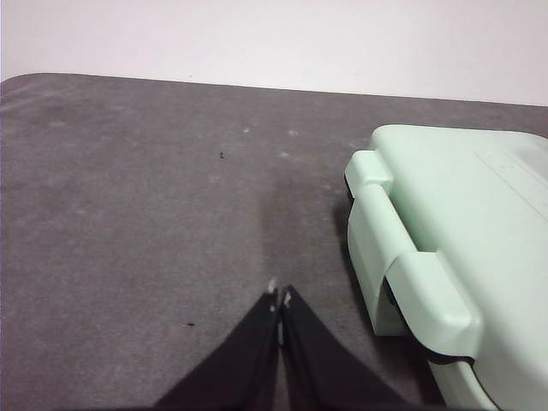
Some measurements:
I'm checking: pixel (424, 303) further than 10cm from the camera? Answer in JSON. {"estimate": true}
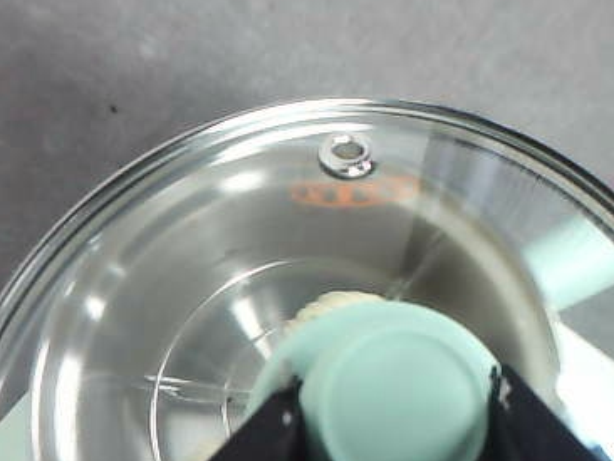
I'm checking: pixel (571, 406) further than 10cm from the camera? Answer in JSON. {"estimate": true}
